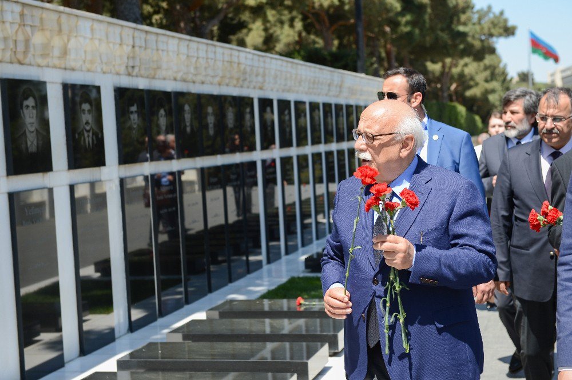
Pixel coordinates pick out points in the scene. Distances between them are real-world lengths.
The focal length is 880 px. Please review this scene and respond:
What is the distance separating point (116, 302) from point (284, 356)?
9.04ft

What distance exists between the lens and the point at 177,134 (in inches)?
423

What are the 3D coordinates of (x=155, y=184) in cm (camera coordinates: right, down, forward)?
(-149, -7, 999)

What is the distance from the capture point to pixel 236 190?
42.6 feet

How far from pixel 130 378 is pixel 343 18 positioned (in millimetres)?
38975

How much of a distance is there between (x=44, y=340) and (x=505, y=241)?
13.8ft

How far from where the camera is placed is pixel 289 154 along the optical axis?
1583cm

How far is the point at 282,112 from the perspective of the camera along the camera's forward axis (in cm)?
1543

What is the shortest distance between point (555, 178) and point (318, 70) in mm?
12991

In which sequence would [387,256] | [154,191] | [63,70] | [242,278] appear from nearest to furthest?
1. [387,256]
2. [63,70]
3. [154,191]
4. [242,278]

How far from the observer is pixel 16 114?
7.30m

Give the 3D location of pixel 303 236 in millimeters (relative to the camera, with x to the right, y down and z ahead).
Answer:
(329, 884, 16516)

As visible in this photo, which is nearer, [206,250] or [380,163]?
[380,163]

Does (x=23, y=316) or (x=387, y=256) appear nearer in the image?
(x=387, y=256)

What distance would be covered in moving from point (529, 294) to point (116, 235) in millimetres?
4915

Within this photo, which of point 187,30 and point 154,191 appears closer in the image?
point 154,191

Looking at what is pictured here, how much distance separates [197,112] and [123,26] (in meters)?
2.27

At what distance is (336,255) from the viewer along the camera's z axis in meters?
3.70

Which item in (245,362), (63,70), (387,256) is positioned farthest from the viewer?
(63,70)

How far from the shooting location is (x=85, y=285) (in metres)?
8.34

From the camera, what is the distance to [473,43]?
182 feet

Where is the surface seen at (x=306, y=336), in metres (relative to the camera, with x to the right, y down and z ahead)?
(0.18, 1.29, 7.71)

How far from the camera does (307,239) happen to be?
55.1 ft
